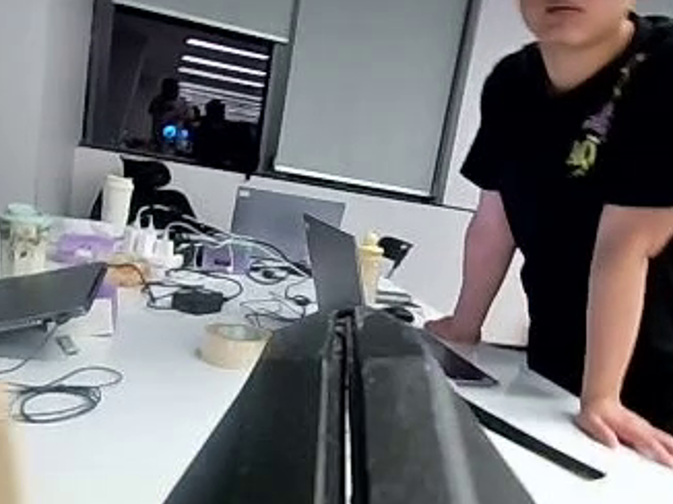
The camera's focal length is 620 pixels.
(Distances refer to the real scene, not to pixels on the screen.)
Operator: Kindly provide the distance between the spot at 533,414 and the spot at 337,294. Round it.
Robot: ~38 centimeters.
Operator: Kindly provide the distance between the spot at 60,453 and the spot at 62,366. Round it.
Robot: ~24 centimeters.
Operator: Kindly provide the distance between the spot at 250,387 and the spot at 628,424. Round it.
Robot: ~97 centimeters.
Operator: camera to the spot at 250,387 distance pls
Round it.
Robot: ~7 centimeters.
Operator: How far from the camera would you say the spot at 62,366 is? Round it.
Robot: ~81 centimeters.
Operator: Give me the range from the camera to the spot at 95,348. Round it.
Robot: ~91 centimeters.
